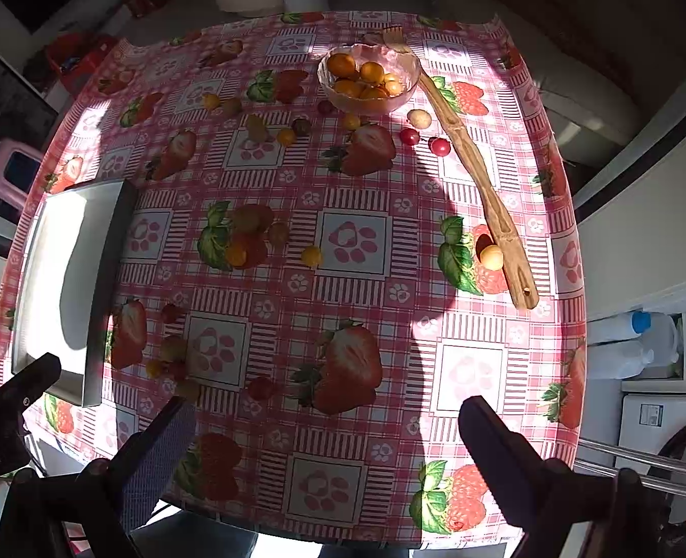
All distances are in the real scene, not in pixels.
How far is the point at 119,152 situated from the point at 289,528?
22.18 inches

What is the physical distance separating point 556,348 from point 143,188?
52.7 cm

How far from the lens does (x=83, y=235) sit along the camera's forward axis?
0.331 m

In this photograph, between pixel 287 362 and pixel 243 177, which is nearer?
pixel 287 362

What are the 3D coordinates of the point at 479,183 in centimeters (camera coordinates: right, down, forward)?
(15.1, -10.9, 31.4)

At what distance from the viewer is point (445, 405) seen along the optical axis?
0.860ft

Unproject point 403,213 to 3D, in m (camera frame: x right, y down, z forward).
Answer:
(0.063, -0.068, 0.314)

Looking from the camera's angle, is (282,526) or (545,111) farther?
(545,111)

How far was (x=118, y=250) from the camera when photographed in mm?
315

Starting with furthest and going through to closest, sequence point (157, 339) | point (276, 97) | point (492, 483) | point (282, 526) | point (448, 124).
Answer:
1. point (276, 97)
2. point (448, 124)
3. point (157, 339)
4. point (282, 526)
5. point (492, 483)

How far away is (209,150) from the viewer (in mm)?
355

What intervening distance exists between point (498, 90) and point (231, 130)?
38.1 centimetres

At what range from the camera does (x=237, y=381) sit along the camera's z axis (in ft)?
0.907

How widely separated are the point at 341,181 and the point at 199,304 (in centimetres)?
19.9

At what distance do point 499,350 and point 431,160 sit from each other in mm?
220

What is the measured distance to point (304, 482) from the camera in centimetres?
24.7

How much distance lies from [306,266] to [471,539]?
0.336 m

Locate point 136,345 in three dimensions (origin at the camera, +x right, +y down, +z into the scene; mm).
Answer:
(-232, 70, 290)

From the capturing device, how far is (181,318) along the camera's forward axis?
0.297m

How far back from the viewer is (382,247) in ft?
1.002

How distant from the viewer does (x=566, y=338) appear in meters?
0.252

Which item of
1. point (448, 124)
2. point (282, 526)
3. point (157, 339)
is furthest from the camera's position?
point (448, 124)

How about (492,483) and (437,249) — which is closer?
(492,483)
